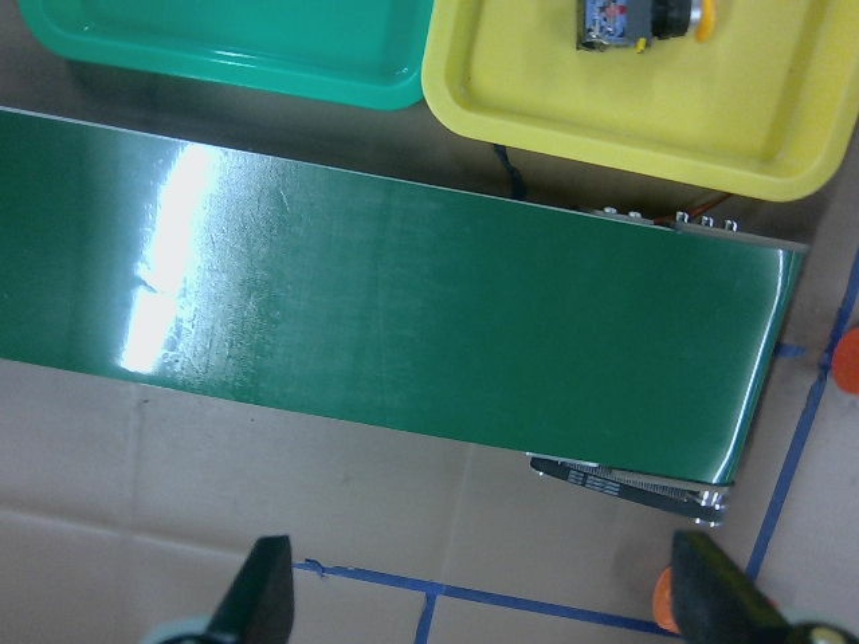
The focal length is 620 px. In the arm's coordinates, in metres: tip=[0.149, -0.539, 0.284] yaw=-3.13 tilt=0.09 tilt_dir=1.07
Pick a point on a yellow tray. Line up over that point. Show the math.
Yellow tray: pixel (746, 113)
Spot straight below the gripper: (468, 358)
Gap right in the image ≈ 0.184 m
Gap up in the image ≈ 0.150 m
Image right, in the arm's axes = (cos(yaw), sin(yaw)) = (cos(-3.13), sin(-3.13)) = (-1.000, -0.012)
Image up, in the arm's axes = (-sin(yaw), cos(yaw)) = (0.012, -1.000)
Move = gap right * image right + gap up * image up = 0.184 * (-1.000, -0.012) + 0.150 * (0.012, -1.000) = (-0.182, -0.152) m
Goal = tip + move = (0.149, -0.539) + (-0.182, -0.152) = (-0.033, -0.691) m
Distance to move = sqrt((-0.182)^2 + (-0.152)^2) = 0.237 m
Lined up already (within 0.02 m)? 0.237 >= 0.02, so no
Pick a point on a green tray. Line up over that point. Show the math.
Green tray: pixel (353, 52)
Spot straight below the gripper: (468, 358)
Gap right in the image ≈ -0.073 m
Gap up in the image ≈ 0.191 m
Image right, in the arm's axes = (cos(yaw), sin(yaw)) = (cos(-3.13), sin(-3.13)) = (-1.000, -0.012)
Image up, in the arm's axes = (-sin(yaw), cos(yaw)) = (0.012, -1.000)
Move = gap right * image right + gap up * image up = -0.073 * (-1.000, -0.012) + 0.191 * (0.012, -1.000) = (0.075, -0.190) m
Goal = tip + move = (0.149, -0.539) + (0.075, -0.190) = (0.224, -0.729) m
Distance to move = sqrt(0.075^2 + (-0.190)^2) = 0.204 m
Lined up already (within 0.02 m)? 0.204 >= 0.02, so no
